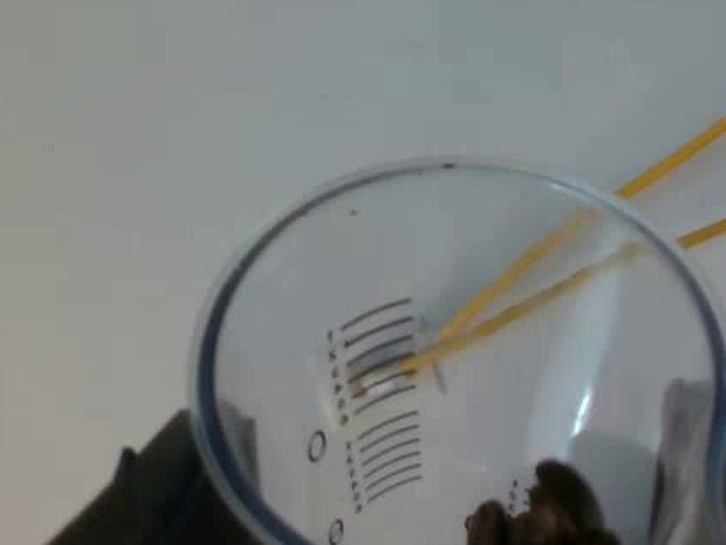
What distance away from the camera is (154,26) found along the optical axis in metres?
0.74

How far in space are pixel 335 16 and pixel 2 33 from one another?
231 mm

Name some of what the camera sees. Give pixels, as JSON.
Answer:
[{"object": "measuring glass", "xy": [463, 364]}]

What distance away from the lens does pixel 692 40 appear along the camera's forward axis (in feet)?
2.79

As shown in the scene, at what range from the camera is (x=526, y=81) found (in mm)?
824

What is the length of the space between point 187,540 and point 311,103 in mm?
695

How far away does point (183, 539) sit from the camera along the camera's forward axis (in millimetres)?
92

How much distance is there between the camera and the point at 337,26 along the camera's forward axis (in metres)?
0.77

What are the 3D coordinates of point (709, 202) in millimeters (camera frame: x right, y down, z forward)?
(285, -58, 839)

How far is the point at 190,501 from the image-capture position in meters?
0.10

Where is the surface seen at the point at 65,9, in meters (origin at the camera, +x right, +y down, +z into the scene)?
(-0.203, -0.180, 0.724)

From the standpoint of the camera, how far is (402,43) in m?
0.79

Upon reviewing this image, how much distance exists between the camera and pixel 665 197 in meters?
0.83
